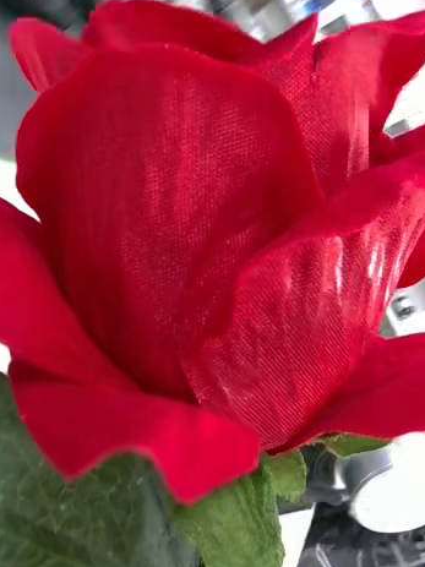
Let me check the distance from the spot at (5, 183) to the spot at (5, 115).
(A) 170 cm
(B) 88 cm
A

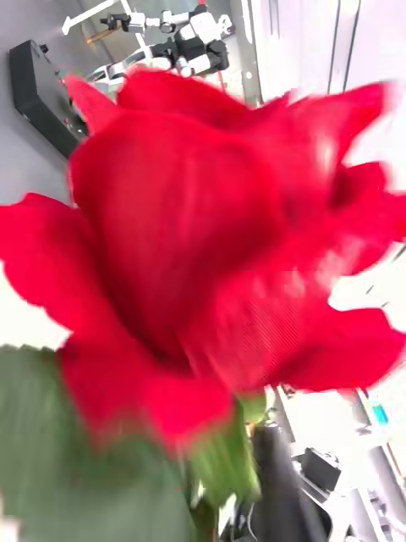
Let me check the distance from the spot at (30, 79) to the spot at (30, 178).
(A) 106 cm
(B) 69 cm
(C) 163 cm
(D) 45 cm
B

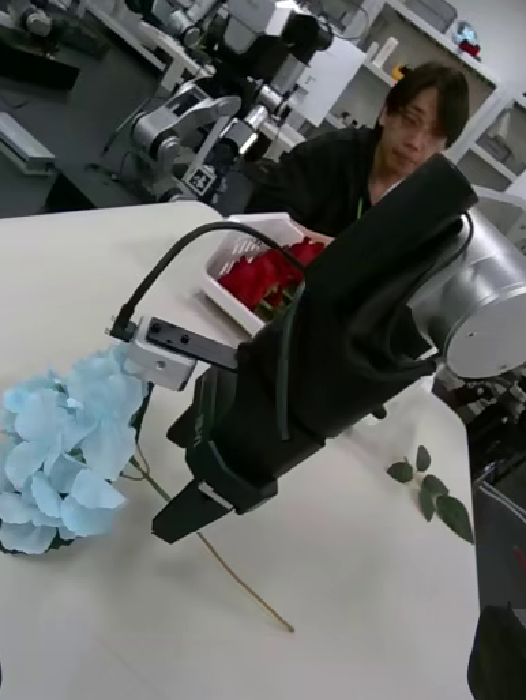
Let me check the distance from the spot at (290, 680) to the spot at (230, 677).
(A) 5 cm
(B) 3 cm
A

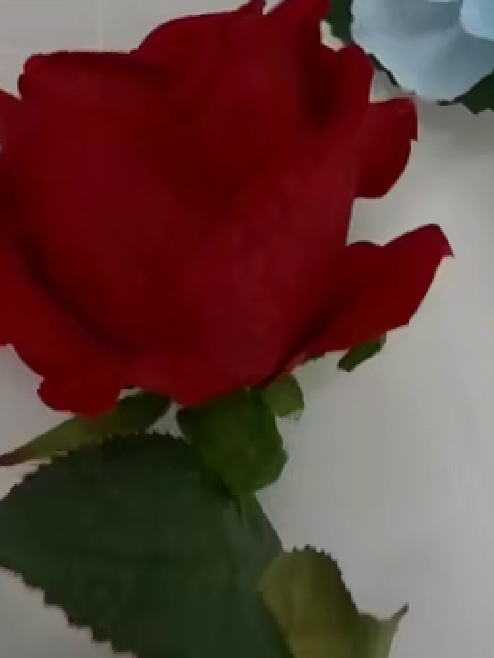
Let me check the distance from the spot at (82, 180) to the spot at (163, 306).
2 cm

